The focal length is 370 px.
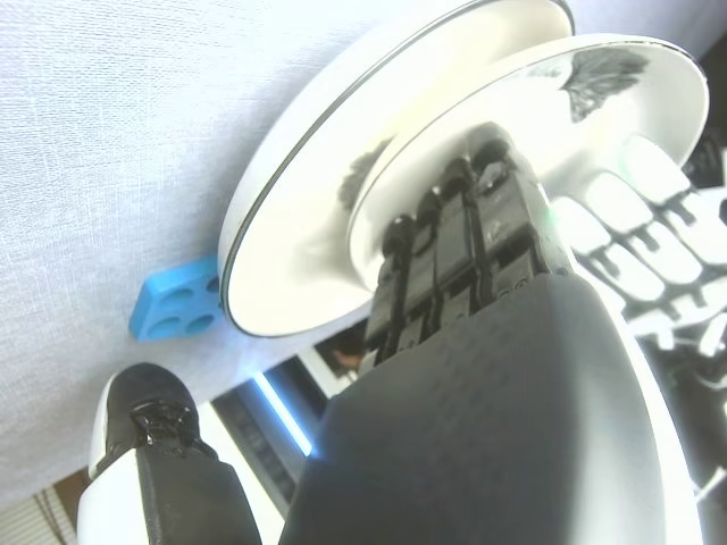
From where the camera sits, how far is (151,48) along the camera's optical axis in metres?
0.078

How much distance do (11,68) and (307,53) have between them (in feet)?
0.221

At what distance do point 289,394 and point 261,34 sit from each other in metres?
0.576

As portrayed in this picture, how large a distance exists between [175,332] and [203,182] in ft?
0.276

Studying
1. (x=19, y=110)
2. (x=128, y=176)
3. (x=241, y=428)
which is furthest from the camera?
(x=241, y=428)

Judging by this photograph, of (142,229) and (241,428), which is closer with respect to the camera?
(142,229)

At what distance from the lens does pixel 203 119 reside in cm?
10.2

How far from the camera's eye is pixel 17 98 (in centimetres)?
6.9

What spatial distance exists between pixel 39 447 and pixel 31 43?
20.8cm

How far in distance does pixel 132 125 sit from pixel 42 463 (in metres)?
0.218

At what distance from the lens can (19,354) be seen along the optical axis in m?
0.126

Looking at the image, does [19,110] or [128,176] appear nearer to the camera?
[19,110]

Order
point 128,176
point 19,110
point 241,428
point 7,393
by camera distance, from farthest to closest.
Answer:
point 241,428
point 7,393
point 128,176
point 19,110

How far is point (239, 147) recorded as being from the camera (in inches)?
4.66

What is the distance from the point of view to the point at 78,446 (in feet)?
0.704

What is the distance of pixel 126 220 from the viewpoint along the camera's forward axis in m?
0.112

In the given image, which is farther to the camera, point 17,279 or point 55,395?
point 55,395

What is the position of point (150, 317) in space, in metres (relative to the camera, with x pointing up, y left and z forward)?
(-0.011, 0.096, 0.149)

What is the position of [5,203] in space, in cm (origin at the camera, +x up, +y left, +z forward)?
(2.0, 8.8, 8.3)

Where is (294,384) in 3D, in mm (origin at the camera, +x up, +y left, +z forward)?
(-156, 157, 622)

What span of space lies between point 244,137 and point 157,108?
0.029 m

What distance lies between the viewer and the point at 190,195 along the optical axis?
4.78 inches

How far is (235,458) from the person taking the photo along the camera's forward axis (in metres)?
0.509
